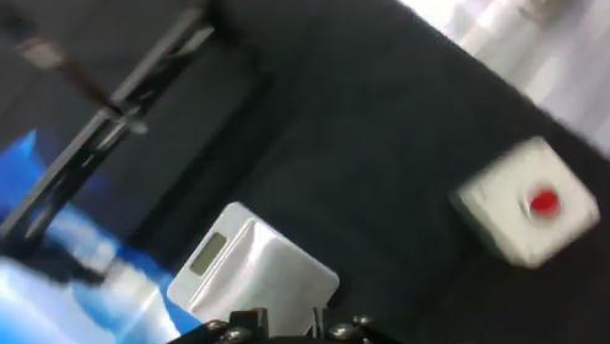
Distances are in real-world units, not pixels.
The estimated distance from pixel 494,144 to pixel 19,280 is 0.439 m.
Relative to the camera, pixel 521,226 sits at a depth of 0.456 m.
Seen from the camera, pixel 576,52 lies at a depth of 0.495 m.
